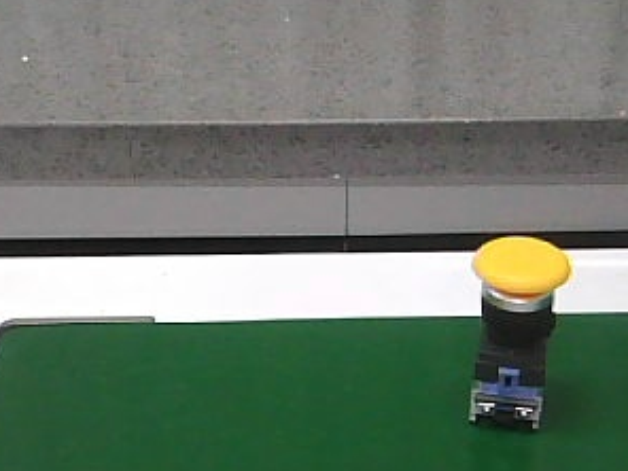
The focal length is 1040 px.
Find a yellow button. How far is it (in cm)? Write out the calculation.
Location: (525, 266)
Edge pixels: (474, 266), (569, 266)
Apparent size = 569 - 474 = 95 px
Actual size ≈ 3.7 cm
Depth = focal length · actual size / apparent size = 1040 · 3.7 / 95 = 40.5 cm
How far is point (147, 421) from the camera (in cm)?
45.6
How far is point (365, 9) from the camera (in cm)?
81.7
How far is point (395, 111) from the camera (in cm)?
65.8
